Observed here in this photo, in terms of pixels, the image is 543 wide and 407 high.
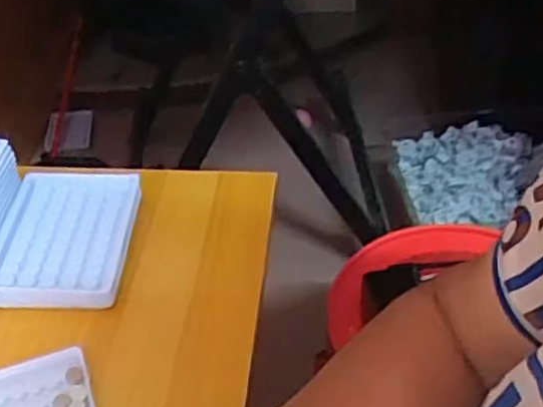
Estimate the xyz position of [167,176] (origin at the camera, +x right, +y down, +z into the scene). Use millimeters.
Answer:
(-92, -23, 597)

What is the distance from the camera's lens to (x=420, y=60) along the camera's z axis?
1558mm

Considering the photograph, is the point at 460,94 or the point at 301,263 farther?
the point at 460,94

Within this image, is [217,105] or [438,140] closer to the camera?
[217,105]

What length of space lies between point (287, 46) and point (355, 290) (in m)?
0.857

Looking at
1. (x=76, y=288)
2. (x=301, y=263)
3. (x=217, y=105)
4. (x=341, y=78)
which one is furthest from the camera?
(x=341, y=78)

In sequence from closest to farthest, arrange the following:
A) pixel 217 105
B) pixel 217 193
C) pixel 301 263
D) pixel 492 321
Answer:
pixel 492 321 < pixel 217 193 < pixel 217 105 < pixel 301 263

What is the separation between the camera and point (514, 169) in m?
1.160

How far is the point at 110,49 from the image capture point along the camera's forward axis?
1439 millimetres

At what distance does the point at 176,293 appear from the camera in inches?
19.44

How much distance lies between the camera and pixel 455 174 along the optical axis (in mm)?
1126

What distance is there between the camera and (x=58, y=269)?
0.489m

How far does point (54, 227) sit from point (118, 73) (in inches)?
39.56

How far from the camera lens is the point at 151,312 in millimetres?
482

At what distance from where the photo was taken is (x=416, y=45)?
1.536 meters

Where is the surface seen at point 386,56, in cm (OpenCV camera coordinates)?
(24.7, -31.7, 152.7)

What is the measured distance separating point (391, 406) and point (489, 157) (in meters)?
0.885

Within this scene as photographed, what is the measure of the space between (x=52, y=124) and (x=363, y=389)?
1.198 m

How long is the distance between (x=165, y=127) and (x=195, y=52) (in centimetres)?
17.7

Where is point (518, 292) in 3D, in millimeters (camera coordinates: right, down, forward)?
(105, 38, 303)

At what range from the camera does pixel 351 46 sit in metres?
1.765

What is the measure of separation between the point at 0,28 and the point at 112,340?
1.079m
